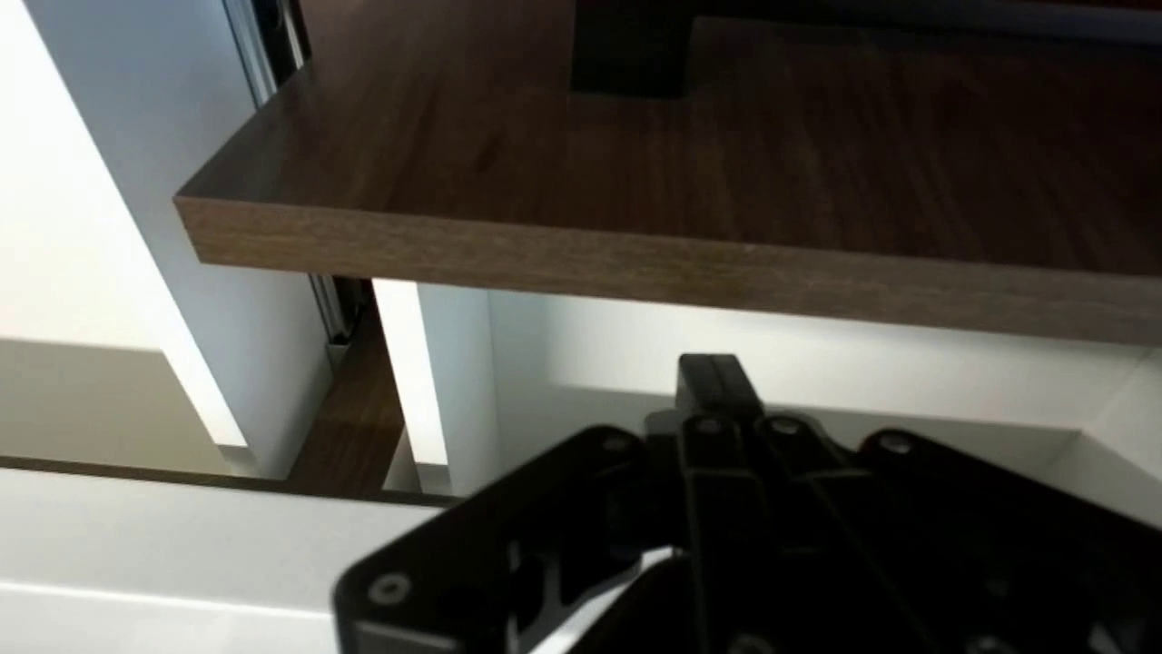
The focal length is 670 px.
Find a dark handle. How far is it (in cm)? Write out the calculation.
Location: (632, 51)
Endpoints: (573, 43), (688, 51)
Size in the image = sqrt((688 - 573)^2 + (51 - 43)^2) = 115 px
Real size ≈ 3.3 cm
Distance from the camera = focal length * real size / size in the image = 670 * 3.3 / 115 = 19.2 cm
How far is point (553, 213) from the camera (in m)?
0.154
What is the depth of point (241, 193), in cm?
15.4
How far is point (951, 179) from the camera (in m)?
0.173
